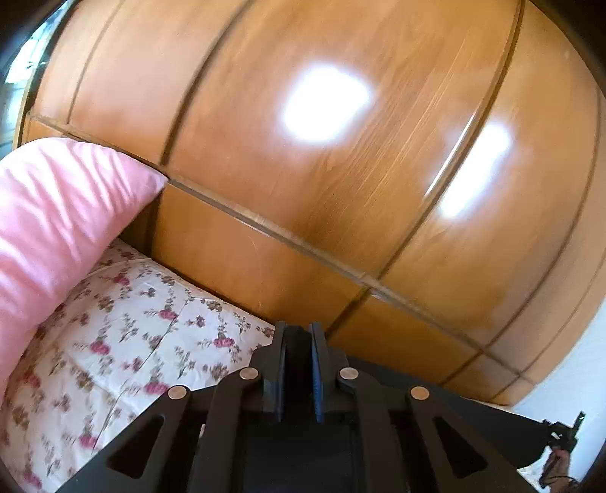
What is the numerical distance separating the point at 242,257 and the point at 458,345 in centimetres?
49.1

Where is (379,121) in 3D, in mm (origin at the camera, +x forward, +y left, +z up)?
(251, -107, 182)

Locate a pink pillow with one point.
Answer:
(57, 227)

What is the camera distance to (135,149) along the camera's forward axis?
0.962 feet

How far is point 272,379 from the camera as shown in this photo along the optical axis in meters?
0.08

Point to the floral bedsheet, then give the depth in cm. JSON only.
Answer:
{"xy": [132, 341], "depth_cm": 22.2}

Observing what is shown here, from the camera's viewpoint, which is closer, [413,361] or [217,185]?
[217,185]

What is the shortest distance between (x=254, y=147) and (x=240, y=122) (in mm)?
44

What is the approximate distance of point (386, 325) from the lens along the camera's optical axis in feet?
1.30

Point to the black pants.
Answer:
(492, 428)

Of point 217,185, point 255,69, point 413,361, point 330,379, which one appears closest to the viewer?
point 330,379

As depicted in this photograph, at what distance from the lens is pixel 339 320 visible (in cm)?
39.7

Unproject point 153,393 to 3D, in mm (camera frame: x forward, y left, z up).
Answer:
(190, 161, -148)

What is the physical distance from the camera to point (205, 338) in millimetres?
289

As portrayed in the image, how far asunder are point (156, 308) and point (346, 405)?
307mm

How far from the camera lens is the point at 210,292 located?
1.294ft

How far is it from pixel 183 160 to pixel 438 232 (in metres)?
0.41

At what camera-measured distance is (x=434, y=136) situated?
0.798 feet

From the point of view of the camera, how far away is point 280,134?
0.923ft

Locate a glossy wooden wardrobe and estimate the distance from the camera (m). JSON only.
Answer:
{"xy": [303, 189], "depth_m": 0.313}

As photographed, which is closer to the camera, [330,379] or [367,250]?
[330,379]
